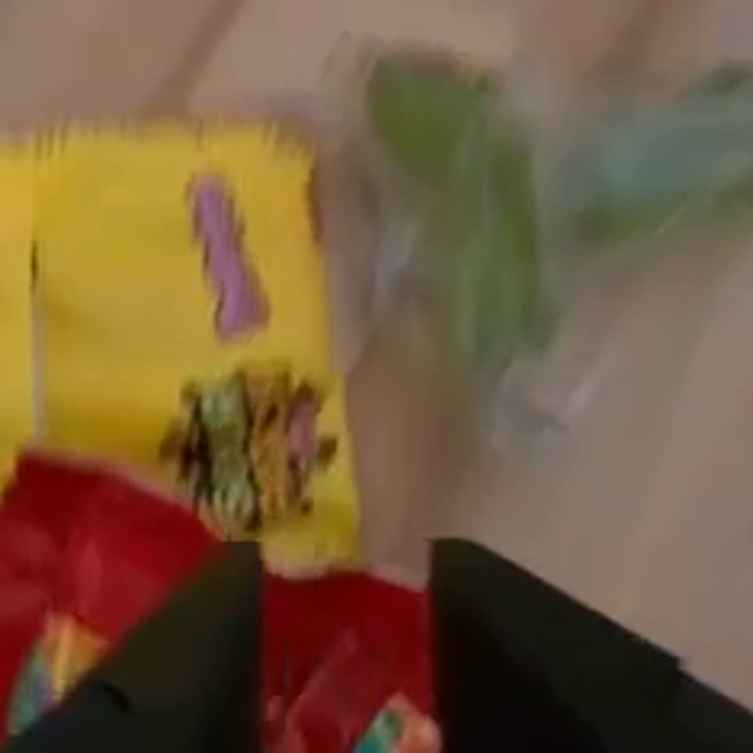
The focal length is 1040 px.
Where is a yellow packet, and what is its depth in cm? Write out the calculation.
Position in the image: (184, 309)
Endpoints: (42, 354), (327, 342)
Size in the image = sqrt((327 - 42)^2 + (354 - 342)^2) = 285 px
Actual size: about 4.0 cm
Distance from the camera = focal length * actual size / size in the image = 1040 * 4.0 / 285 = 14.6 cm
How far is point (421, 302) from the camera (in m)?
0.15
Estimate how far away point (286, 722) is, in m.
0.12
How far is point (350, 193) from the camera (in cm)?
15.7
